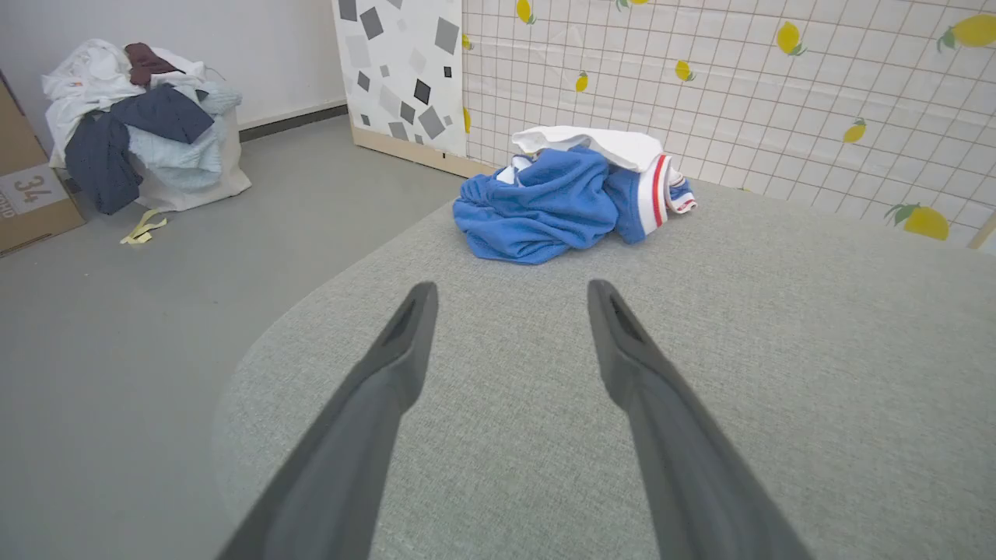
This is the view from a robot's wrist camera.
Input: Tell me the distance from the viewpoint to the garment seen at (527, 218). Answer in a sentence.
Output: Looking through the camera, the garment seen at (527, 218) is about 0.309 metres away.
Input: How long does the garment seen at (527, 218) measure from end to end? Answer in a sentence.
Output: The physical length of the garment seen at (527, 218) comes to roughly 0.121 metres.
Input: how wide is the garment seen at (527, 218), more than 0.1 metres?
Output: no
